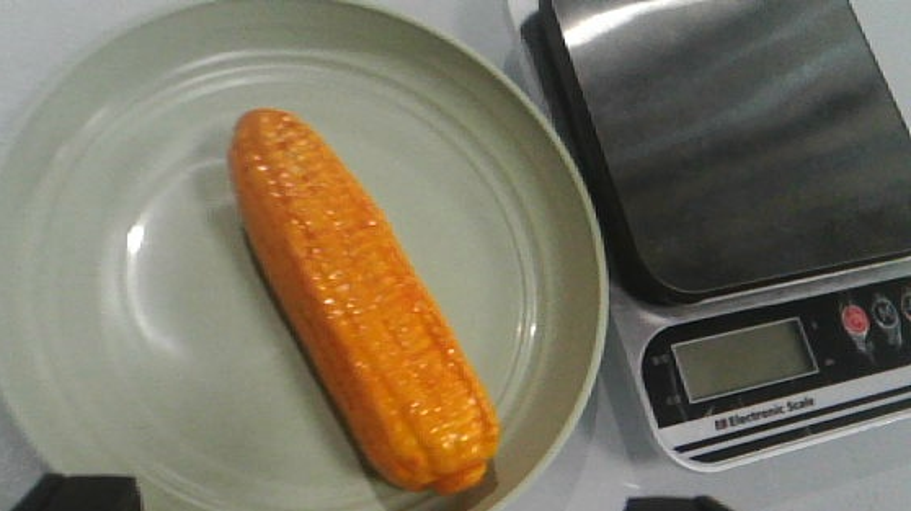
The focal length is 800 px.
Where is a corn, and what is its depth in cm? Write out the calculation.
Location: (356, 302)
Opposite edges: (249, 111), (461, 492)
Apparent span = sqrt((461 - 249)^2 + (492 - 111)^2) = 436 px
Actual span ≈ 13.6 cm
Distance from the camera = focal length * actual span / apparent span = 800 * 13.6 / 436 = 25.0 cm
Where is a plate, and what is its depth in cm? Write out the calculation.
Location: (93, 327)
Opposite edges: (46, 99), (541, 465)
Apparent span = sqrt((541 - 46)^2 + (465 - 99)^2) = 616 px
Actual span ≈ 19.4 cm
Distance from the camera = focal length * actual span / apparent span = 800 * 19.4 / 616 = 25.2 cm
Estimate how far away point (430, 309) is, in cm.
24.0
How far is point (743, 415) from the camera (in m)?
0.277
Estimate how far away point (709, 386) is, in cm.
27.7
